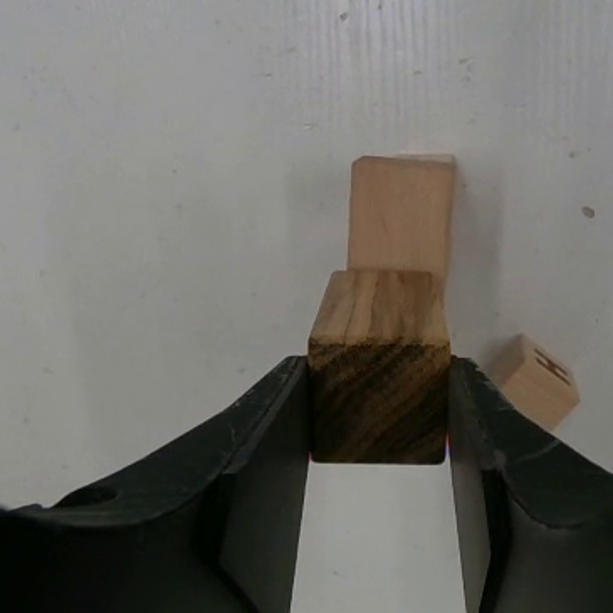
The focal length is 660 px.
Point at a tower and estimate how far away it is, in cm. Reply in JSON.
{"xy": [402, 212], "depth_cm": 19.0}
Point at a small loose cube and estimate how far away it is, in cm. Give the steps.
Position in the image: (534, 380)
Edges: (497, 353), (570, 412)
Size in pixels = √((570 - 497)² + (412 - 353)²) = 94 px
Real size ≈ 4.1 cm
Distance = focal length · real size / size in pixels = 660 · 4.1 / 94 = 28.8 cm
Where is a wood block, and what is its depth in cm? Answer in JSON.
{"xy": [380, 368], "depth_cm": 13.9}
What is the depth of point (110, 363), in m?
0.32
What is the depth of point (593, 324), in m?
0.29
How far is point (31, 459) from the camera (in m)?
0.34
